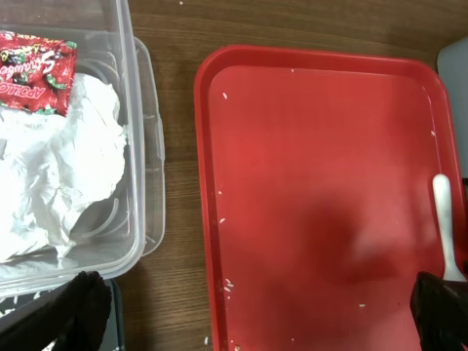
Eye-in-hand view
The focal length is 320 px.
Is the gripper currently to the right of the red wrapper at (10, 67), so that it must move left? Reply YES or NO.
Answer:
YES.
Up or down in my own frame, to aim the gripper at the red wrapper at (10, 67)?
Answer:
up
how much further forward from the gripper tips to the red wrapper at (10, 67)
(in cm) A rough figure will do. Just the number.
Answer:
16
